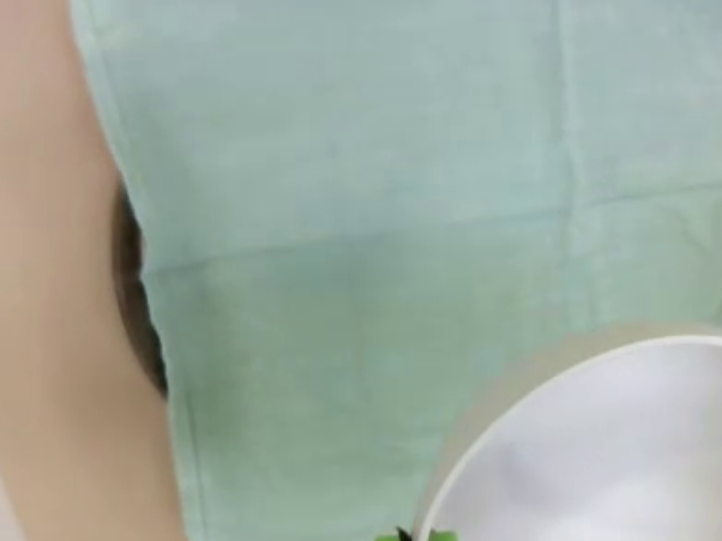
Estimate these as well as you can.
Please verify whether the lens is less than 40 cm from the surface at (530, 52). Yes or no? Answer: Yes.
Any white bowl in view? Yes or no? Answer: Yes.
distance camera the surface at (309, 207)
[cm] Roughly is fine. Answer: Roughly 29 cm.
